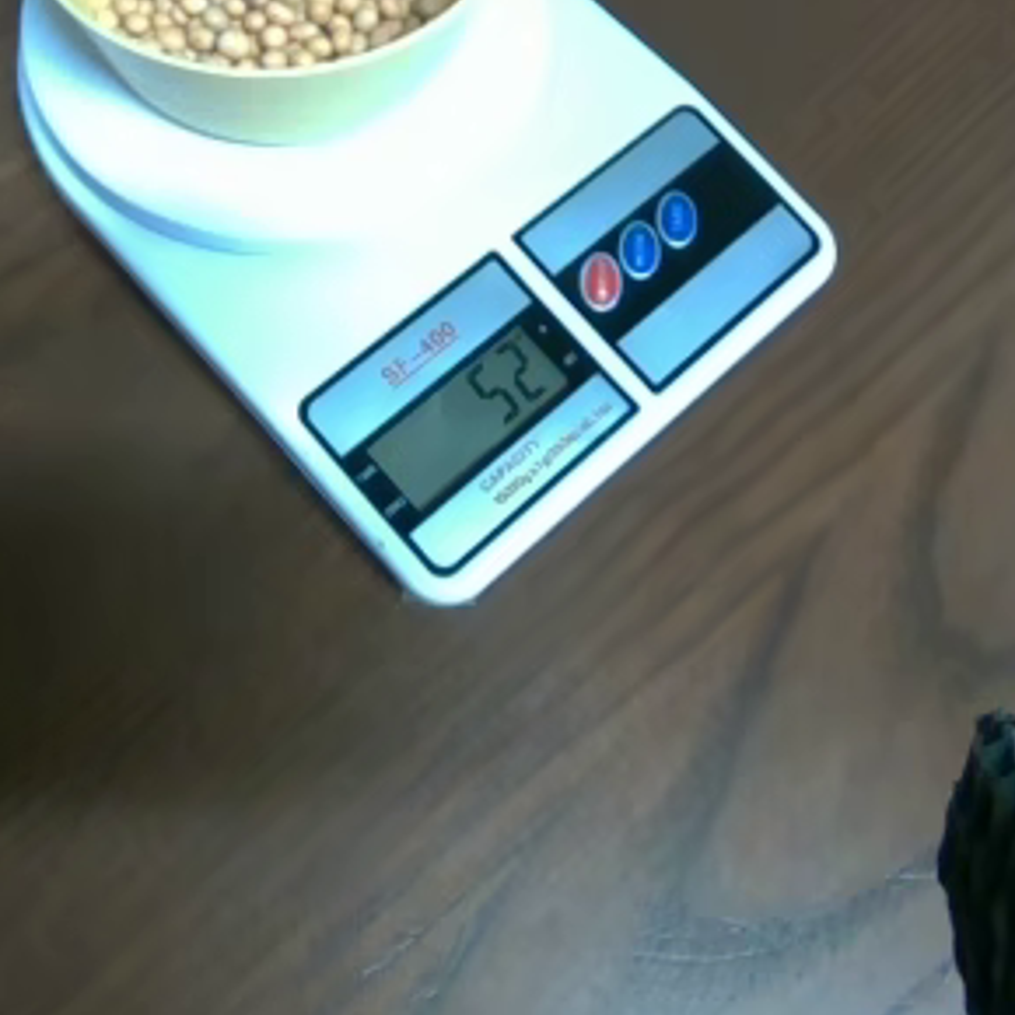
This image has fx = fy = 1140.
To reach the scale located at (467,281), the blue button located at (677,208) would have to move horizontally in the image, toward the left.
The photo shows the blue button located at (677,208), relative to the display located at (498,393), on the right.
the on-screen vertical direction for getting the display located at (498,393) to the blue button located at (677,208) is up
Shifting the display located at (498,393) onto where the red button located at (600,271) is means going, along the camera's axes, 2.7 centimetres right, 3.2 centimetres up and 1.3 centimetres forward.
